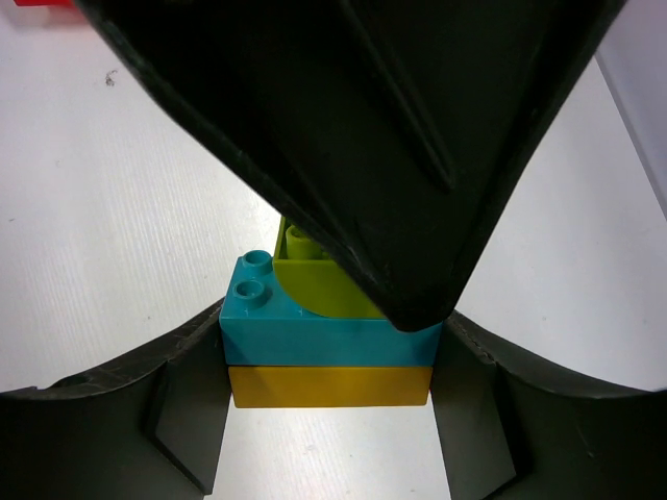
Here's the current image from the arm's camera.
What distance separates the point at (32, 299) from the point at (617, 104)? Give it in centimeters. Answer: 65.9 centimeters
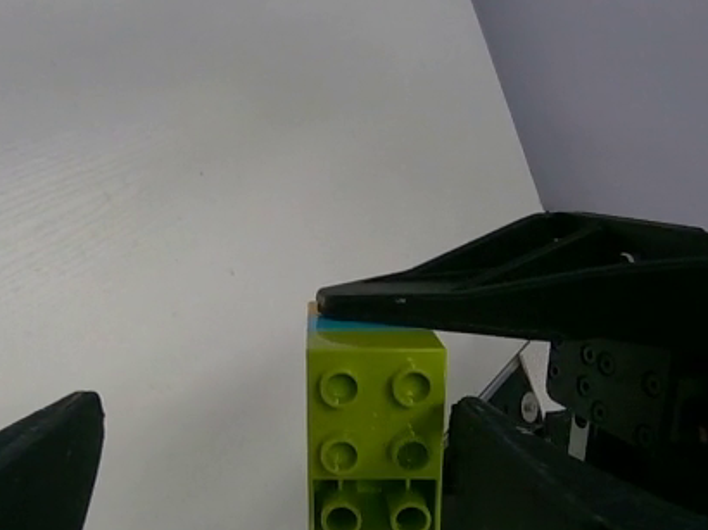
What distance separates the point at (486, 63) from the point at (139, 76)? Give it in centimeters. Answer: 39.5 centimeters
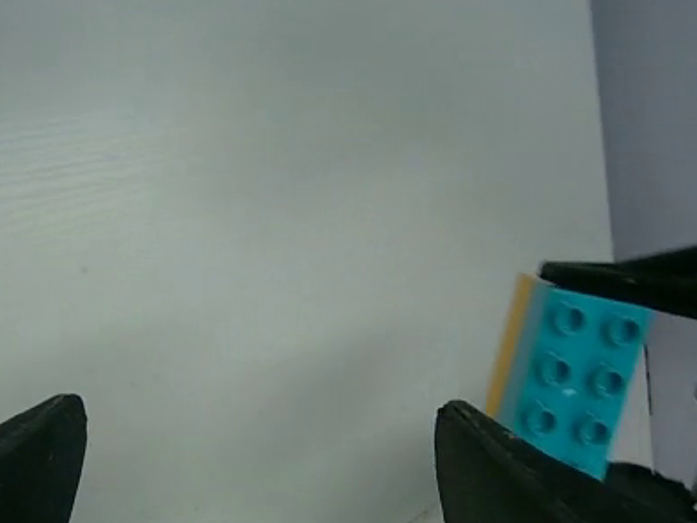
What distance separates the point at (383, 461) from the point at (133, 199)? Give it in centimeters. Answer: 27.2 centimeters
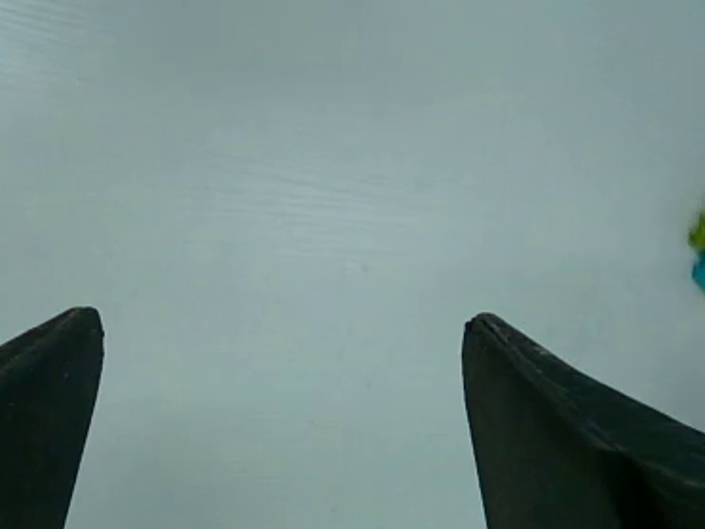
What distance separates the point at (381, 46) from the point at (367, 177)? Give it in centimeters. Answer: 7.5 centimeters
